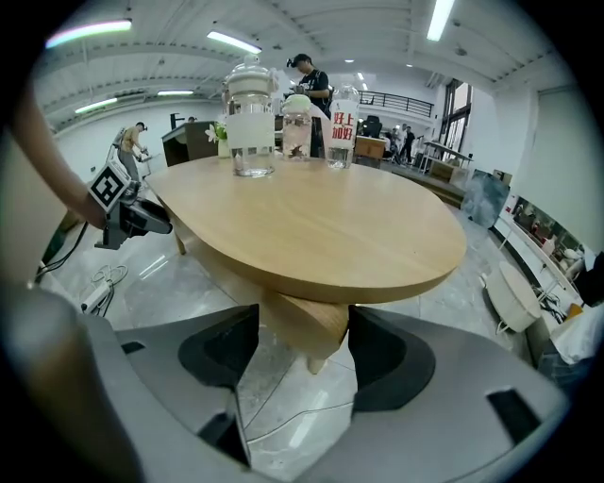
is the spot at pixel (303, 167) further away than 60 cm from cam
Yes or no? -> No
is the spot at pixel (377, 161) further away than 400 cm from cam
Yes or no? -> No
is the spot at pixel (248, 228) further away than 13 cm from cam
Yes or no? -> No
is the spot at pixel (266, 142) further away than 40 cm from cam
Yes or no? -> No
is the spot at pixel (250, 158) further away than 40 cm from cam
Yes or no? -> No
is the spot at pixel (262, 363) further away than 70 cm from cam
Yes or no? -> No
